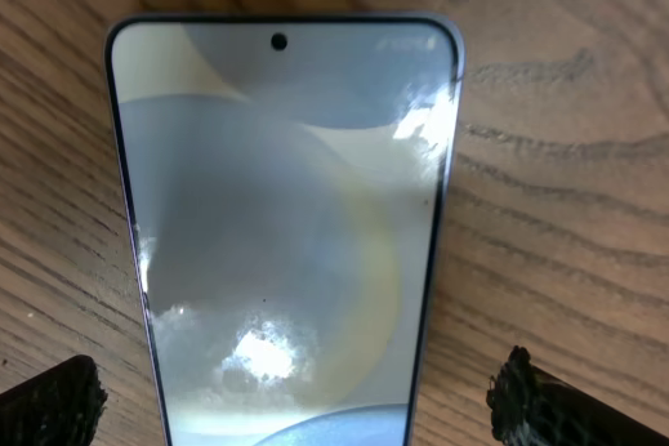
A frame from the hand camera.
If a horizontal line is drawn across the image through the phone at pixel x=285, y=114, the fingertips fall below it.
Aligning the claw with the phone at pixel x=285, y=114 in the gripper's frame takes 0.4 cm to the left and 5.5 cm up.
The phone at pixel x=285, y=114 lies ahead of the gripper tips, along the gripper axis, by 2.3 cm.
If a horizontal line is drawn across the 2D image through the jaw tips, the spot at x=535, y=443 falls below it.
